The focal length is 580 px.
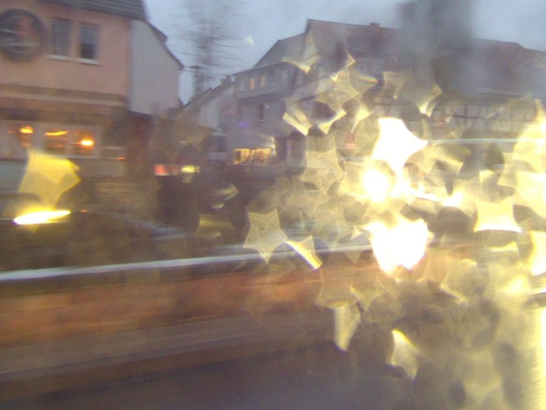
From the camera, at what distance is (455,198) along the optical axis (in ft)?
40.1

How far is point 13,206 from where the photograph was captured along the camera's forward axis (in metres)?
5.16

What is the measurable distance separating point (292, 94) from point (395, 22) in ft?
107

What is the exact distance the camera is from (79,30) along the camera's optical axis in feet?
76.5

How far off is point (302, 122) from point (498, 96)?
44.3 ft

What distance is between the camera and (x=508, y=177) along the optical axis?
33.7ft

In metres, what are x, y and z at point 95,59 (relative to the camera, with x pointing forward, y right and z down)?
(21.31, -6.44, -5.10)

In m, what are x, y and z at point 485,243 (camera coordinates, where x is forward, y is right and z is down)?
(10.54, 3.94, 0.68)

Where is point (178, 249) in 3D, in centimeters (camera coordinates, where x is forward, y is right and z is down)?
(641, -101, 45)

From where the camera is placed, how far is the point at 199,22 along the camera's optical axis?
419 inches

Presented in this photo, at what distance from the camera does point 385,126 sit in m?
35.8

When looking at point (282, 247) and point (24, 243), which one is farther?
point (282, 247)

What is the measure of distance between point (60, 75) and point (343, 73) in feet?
63.4

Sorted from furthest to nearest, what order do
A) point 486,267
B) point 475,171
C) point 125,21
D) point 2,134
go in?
point 125,21
point 2,134
point 475,171
point 486,267

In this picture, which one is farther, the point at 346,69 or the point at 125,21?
the point at 346,69

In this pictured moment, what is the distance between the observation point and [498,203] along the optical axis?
35.1ft

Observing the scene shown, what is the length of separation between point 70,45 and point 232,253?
55.4ft

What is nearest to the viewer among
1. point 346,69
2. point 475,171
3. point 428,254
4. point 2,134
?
point 428,254

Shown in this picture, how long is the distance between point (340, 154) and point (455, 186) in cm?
2012

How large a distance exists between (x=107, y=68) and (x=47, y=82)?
7.12ft

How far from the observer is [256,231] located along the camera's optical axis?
7788mm

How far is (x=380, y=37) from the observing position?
3902 centimetres

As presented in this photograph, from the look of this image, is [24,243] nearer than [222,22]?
Yes
